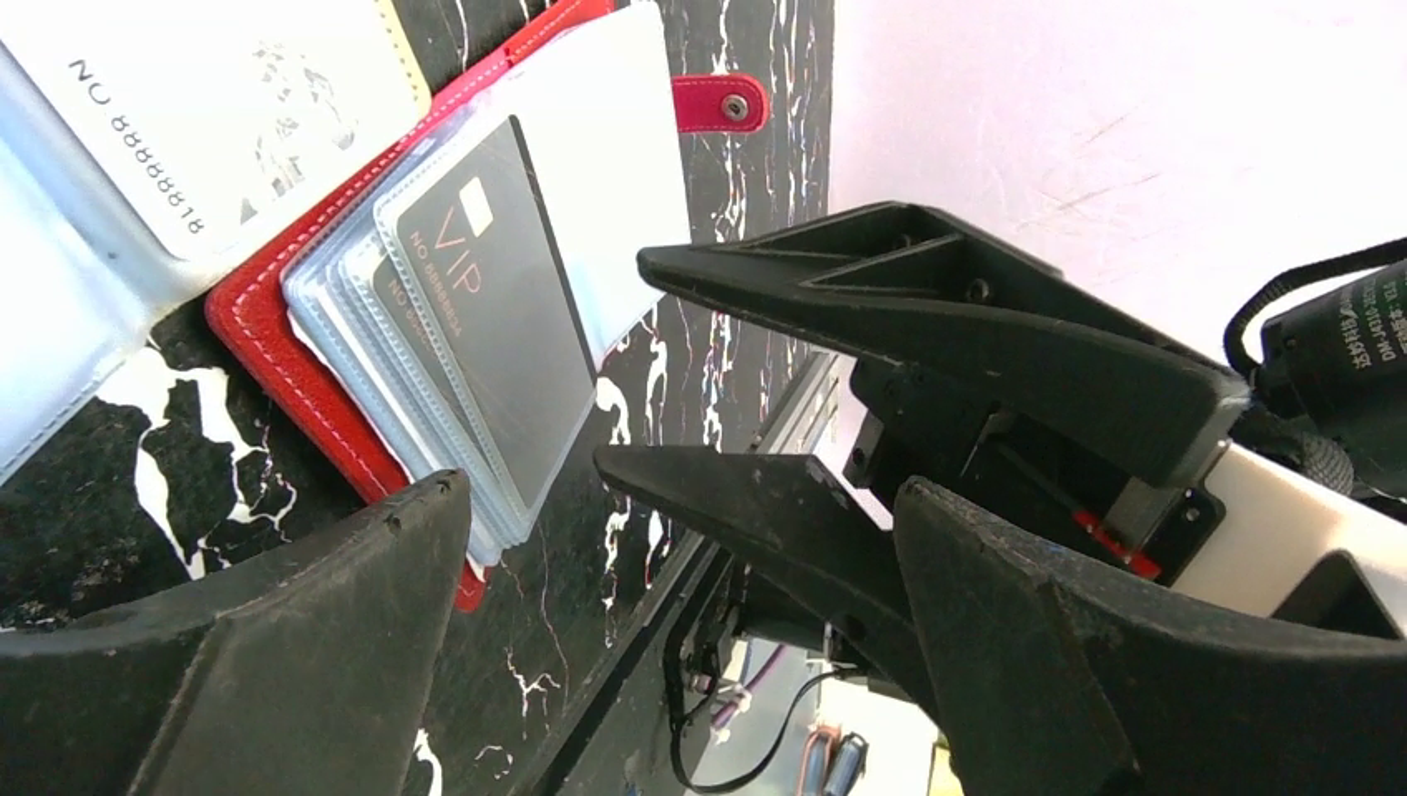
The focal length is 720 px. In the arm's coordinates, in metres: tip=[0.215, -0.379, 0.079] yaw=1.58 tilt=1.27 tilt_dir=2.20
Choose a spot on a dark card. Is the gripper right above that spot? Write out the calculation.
Dark card: at (477, 241)
Going straight down, the gripper lands at: (472, 457)
Gap right in the image ≈ 0.008 m
Gap up in the image ≈ 0.049 m
Image right, in the arm's axes = (cos(yaw), sin(yaw)) = (cos(1.58), sin(1.58)) = (-0.009, 1.000)
Image up, in the arm's axes = (-sin(yaw), cos(yaw)) = (-1.000, -0.009)
Move = gap right × image right + gap up × image up = 0.008 × (-0.009, 1.000) + 0.049 × (-1.000, -0.009) = (-0.049, 0.008) m
Target = tip + move = (0.215, -0.379) + (-0.049, 0.008) = (0.166, -0.371) m
Length of the move = √((-0.049)² + 0.008²) = 0.050 m
Lined up (within 0.02 m)? 0.050 ≥ 0.02, so no
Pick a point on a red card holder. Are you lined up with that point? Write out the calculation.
Red card holder: at (319, 415)
Going straight down, the gripper lands at: (472, 457)
Gap right in the image ≈ -0.033 m
Gap up in the image ≈ 0.019 m
Image right, in the arm's axes = (cos(yaw), sin(yaw)) = (cos(1.58), sin(1.58)) = (-0.009, 1.000)
Image up, in the arm's axes = (-sin(yaw), cos(yaw)) = (-1.000, -0.009)
Move = gap right × image right + gap up × image up = -0.033 × (-0.009, 1.000) + 0.019 × (-1.000, -0.009) = (-0.019, -0.033) m
Target = tip + move = (0.215, -0.379) + (-0.019, -0.033) = (0.196, -0.412) m
Length of the move = √((-0.019)² + (-0.033)²) = 0.038 m
Lined up (within 0.02 m)? 0.038 ≥ 0.02, so no
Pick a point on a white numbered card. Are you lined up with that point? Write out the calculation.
White numbered card: at (231, 103)
Going straight down, the gripper lands at: (472, 457)
Gap right in the image ≈ -0.044 m
Gap up in the image ≈ 0.072 m
Image right, in the arm's axes = (cos(yaw), sin(yaw)) = (cos(1.58), sin(1.58)) = (-0.009, 1.000)
Image up, in the arm's axes = (-sin(yaw), cos(yaw)) = (-1.000, -0.009)
Move = gap right × image right + gap up × image up = -0.044 × (-0.009, 1.000) + 0.072 × (-1.000, -0.009) = (-0.072, -0.045) m
Target = tip + move = (0.215, -0.379) + (-0.072, -0.045) = (0.143, -0.424) m
Length of the move = √((-0.072)² + (-0.045)²) = 0.085 m
Lined up (within 0.02 m)? 0.085 ≥ 0.02, so no
